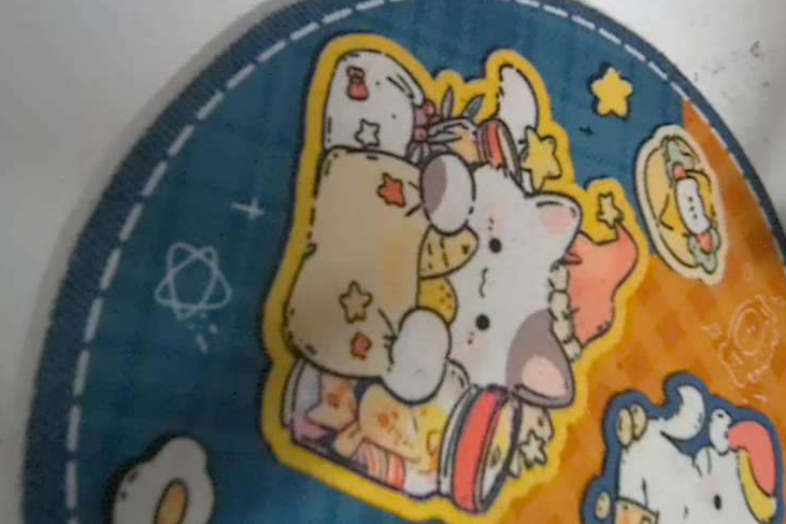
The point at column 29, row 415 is 0.0 cm above the table.
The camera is 13.8 cm above the table.
